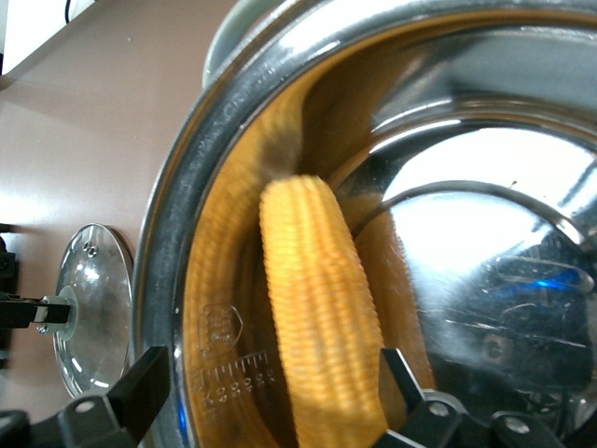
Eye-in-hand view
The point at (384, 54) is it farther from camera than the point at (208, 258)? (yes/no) No
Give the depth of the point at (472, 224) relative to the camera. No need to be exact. About 19 cm from the camera.
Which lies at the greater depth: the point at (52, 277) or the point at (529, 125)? That would be the point at (52, 277).
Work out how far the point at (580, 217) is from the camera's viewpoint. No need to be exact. Close to 17 cm.
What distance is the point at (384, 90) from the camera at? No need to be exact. About 17 cm from the camera.
